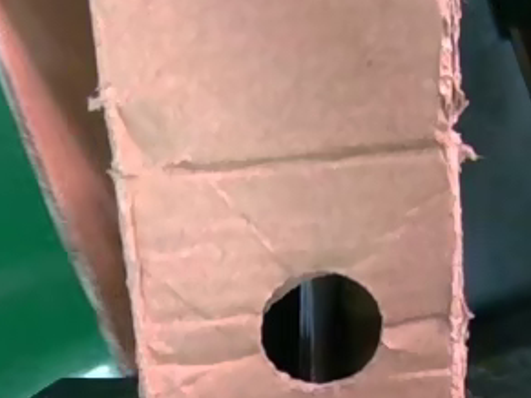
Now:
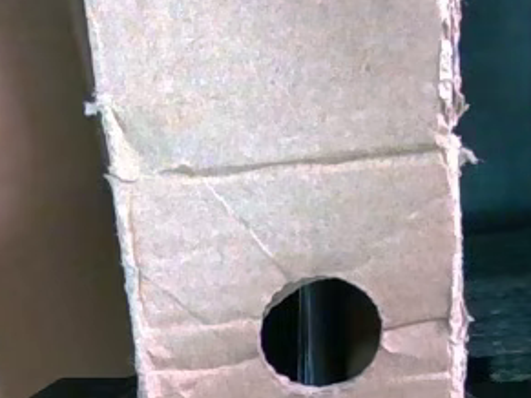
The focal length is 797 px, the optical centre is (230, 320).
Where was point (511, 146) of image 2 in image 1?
[528, 236]
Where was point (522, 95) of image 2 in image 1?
[527, 196]
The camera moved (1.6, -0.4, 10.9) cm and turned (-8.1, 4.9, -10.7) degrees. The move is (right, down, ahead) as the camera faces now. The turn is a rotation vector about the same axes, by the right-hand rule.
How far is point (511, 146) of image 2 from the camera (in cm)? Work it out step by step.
Match in image 1: (528, 236)
Lens distortion: small
With the camera's turn undone = (528, 236) rotated by (8.1, -4.9, 10.7) degrees = (479, 175)
Disparity in x = 479 - 511 = -32 px
Pixels from centre = 479 - 230 = 249 px
Depth = (focal length × move right - pixels from centre × move ahead) / disparity = (797 × 1.6 - 249 × 10.9) / (-32) = (1275.2 - 2714.1) / (-32) = -1438.9 / (-32) = 45.0 cm
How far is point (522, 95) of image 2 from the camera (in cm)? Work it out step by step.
Match in image 1: (527, 196)
Lens distortion: small
With the camera's turn undone = (527, 196) rotated by (8.1, -4.9, 10.7) degrees = (487, 135)
Disparity in y = 135 - 95 = 40 px
Pixels from centre = 135 - 320 = -185 px
Depth = (focal length × move down - pixels from centre × move ahead) / disparity = (797 × (-0.4) - (-185) × 10.9) / 40 = (-318.8 - (-2016.5)) / 40 = 1697.7 / 40 = 42.4 cm
